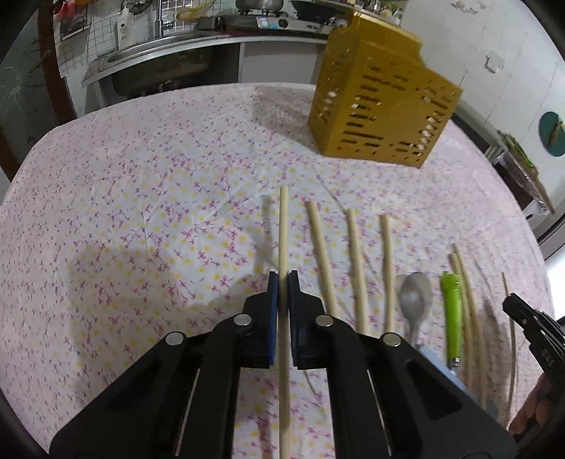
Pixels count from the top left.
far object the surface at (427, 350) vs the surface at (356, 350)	The surface at (427, 350).
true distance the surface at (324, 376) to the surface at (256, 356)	7.4 cm.
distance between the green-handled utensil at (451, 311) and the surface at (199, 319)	19.8 cm.
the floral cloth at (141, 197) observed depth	15.8 cm.
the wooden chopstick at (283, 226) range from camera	14.6 cm.
